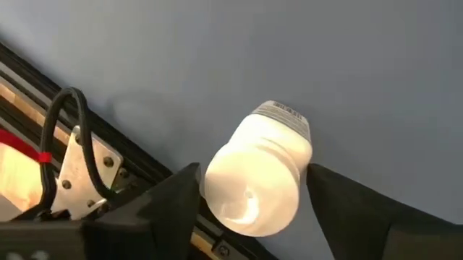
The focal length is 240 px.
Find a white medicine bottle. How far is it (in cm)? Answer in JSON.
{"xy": [257, 180], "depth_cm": 8.2}
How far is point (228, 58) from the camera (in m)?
0.155
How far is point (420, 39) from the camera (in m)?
0.125
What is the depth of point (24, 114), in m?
0.198
